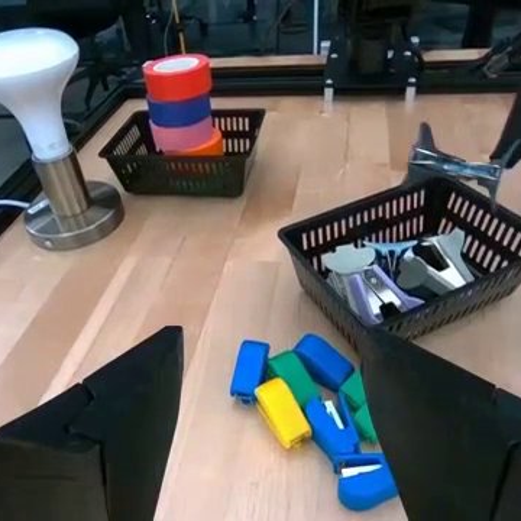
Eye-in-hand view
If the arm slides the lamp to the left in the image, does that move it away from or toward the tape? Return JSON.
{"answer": "away from"}
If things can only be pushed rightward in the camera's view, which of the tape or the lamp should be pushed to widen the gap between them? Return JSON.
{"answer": "the tape"}
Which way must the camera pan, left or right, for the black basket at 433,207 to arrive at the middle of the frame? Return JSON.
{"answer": "right"}
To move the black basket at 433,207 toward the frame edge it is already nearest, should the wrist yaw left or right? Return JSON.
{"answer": "left"}
